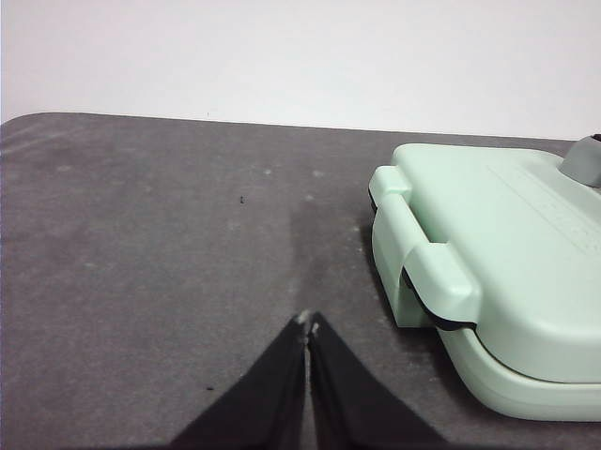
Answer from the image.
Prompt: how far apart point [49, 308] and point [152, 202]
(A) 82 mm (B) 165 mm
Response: (B)

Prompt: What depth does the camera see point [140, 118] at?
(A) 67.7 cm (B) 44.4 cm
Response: (A)

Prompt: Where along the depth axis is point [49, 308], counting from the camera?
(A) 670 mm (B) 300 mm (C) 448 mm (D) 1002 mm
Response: (B)

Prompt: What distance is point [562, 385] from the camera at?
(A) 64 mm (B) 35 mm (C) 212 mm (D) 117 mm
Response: (C)

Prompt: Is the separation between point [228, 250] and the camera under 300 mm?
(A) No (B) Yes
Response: (A)

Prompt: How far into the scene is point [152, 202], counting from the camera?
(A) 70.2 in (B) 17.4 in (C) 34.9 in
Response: (B)

